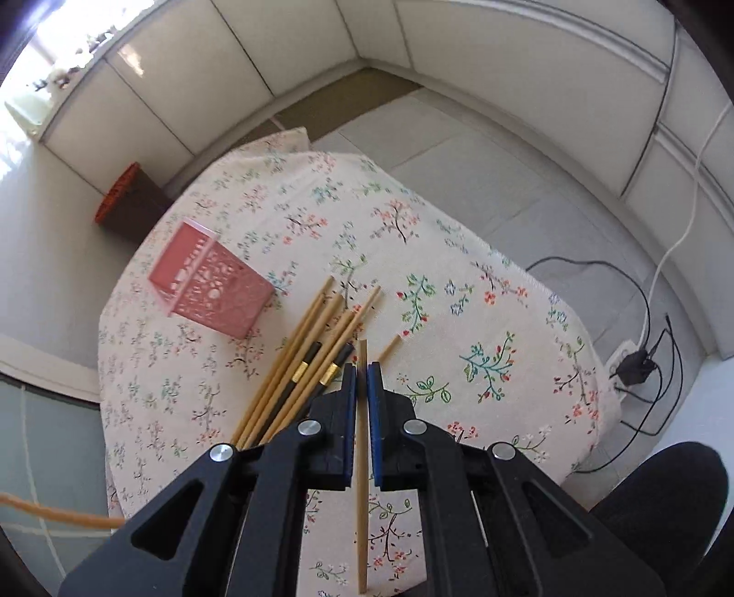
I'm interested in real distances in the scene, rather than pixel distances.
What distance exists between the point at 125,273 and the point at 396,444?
595 millimetres

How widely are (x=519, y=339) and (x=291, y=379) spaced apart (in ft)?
0.635

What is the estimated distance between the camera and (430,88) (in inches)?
28.33

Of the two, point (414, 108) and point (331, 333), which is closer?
point (331, 333)

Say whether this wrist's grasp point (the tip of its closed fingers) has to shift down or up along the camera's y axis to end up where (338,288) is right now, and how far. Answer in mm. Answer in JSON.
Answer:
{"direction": "up", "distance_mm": 50}

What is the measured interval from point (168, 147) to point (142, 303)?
2.733 ft

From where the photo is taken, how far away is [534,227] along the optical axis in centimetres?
48.4

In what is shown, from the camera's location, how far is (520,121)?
49.1cm

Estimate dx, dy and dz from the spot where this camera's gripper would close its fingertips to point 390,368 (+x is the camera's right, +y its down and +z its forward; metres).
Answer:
(0.022, 0.015, 0.092)

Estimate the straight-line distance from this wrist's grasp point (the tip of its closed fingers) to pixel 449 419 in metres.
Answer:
0.103

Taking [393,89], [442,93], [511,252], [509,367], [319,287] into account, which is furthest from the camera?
[393,89]

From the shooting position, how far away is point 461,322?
215 millimetres

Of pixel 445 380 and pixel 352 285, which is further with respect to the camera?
pixel 352 285

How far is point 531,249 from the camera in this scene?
472 mm

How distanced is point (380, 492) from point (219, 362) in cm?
20.8

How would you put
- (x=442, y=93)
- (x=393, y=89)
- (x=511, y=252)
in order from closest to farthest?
(x=511, y=252), (x=442, y=93), (x=393, y=89)

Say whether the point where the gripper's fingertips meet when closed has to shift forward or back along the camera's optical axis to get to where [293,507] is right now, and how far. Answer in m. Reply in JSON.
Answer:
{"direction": "back", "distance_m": 0.084}

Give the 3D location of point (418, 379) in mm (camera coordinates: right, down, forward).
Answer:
(43, 58, 211)

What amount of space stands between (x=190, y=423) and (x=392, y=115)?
0.907 metres

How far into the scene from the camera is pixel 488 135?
1.979ft

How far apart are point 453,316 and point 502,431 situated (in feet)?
0.328

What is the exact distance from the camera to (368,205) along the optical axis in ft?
0.932

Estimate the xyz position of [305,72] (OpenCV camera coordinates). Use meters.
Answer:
(-0.225, -0.919, 0.831)

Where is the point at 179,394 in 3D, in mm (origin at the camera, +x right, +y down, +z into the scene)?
(-220, 109, 276)

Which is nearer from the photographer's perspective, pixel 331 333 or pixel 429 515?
pixel 429 515

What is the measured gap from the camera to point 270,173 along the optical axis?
36.3 centimetres

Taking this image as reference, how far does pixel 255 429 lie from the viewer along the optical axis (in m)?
0.227
